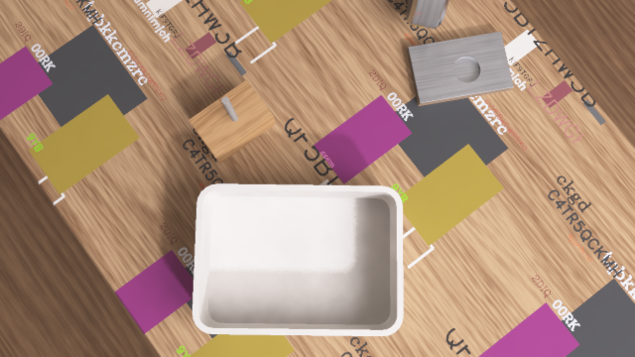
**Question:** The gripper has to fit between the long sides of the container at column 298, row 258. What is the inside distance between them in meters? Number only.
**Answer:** 0.131

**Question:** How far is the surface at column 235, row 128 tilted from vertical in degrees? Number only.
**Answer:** 90

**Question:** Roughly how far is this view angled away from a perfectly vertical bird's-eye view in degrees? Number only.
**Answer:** 8

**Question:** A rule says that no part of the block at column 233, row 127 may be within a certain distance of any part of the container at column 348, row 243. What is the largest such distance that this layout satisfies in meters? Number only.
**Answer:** 0.031

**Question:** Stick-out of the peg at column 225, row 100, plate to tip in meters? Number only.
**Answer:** 0.068

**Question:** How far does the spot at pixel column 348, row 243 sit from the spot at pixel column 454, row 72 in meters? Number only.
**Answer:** 0.219

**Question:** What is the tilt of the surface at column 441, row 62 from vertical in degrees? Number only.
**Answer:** 90

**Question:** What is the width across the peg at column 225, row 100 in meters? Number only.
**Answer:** 0.007

